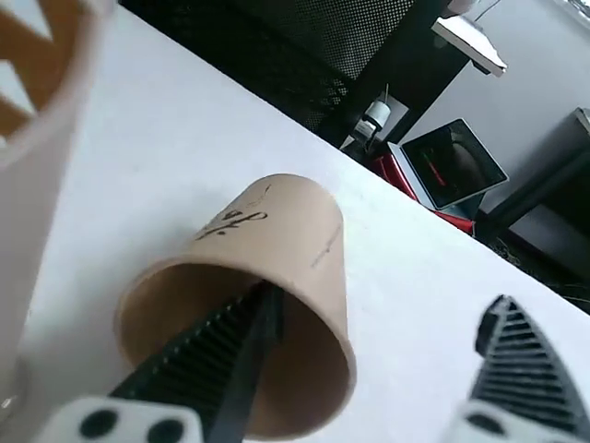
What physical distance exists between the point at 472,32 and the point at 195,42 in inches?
48.11

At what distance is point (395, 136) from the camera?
5.816ft

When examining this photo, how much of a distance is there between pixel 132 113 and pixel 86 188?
64 mm

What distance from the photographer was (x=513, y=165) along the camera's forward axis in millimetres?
1883

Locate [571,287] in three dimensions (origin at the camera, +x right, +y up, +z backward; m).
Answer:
(1.235, -0.303, -1.925)

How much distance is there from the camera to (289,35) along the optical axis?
0.559 metres

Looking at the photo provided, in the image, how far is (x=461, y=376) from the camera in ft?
0.750

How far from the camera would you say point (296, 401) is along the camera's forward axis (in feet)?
0.437

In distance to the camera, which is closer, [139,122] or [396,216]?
[139,122]

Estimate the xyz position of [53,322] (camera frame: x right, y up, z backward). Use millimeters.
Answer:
(-85, -34, -143)

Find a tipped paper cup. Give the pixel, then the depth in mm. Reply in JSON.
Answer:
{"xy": [277, 268], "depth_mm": 114}

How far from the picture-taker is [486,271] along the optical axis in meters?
0.319

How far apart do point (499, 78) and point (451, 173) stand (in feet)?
2.959

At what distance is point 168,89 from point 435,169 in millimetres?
933

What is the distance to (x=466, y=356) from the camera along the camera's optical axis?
0.242m

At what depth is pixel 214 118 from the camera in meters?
0.266

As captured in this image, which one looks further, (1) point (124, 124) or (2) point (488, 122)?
(2) point (488, 122)

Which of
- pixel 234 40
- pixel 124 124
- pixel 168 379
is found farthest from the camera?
pixel 234 40
